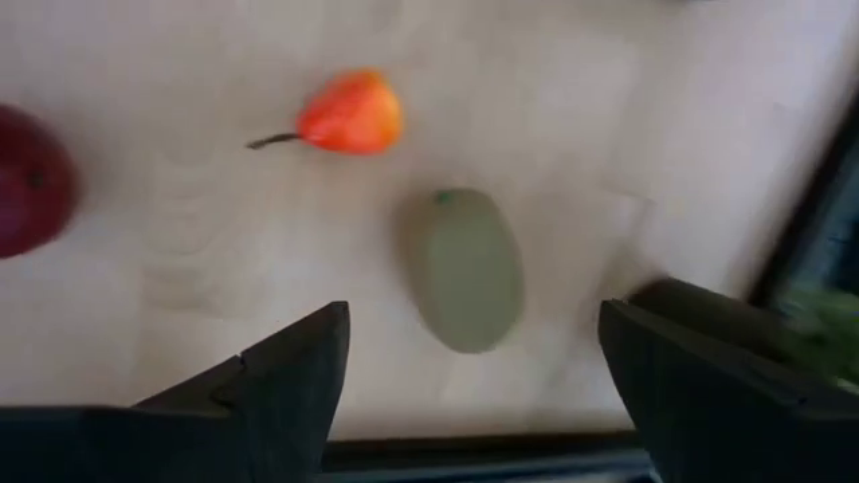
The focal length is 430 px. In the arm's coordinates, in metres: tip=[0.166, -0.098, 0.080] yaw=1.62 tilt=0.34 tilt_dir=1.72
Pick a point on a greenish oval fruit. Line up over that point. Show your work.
Greenish oval fruit: pixel (466, 270)
Spot straight below the gripper: (387, 223)
Gap right in the image ≈ 0.022 m
Gap up in the image ≈ -0.010 m
Image right, in the arm's axes = (cos(yaw), sin(yaw)) = (cos(1.62), sin(1.62)) = (-0.049, 0.999)
Image up, in the arm's axes = (-sin(yaw), cos(yaw)) = (-0.999, -0.049)
Move = gap right · image right + gap up · image up = 0.022 · (-0.049, 0.999) + (-0.010) · (-0.999, -0.049) = (0.009, 0.022) m
Target = tip + move = (0.166, -0.098) + (0.009, 0.022) = (0.175, -0.076) m
Distance to move = √(0.009² + 0.022²) = 0.024 m
Lined up already (within 0.02 m)? 0.024 ≥ 0.02, so no
